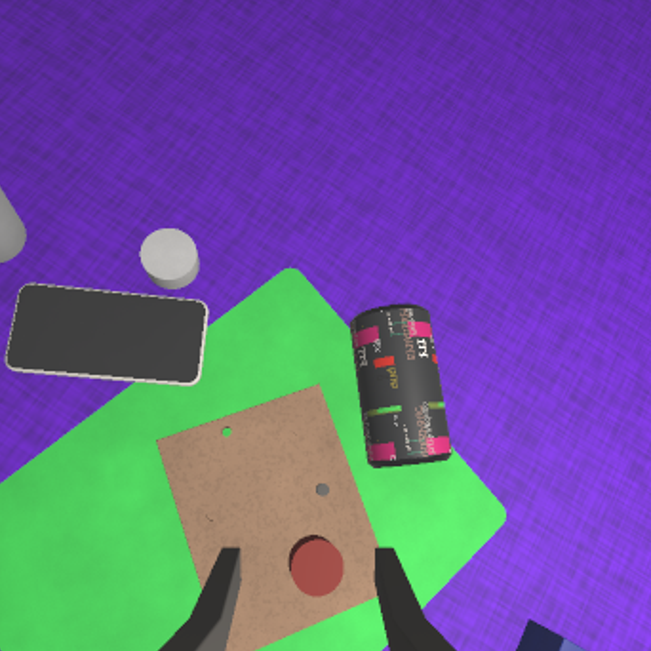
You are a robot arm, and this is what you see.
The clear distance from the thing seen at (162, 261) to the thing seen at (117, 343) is 0.9 centimeters.
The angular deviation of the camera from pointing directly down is 18 degrees.
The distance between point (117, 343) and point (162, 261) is 7.7 centimeters.
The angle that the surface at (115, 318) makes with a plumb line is 90 degrees.
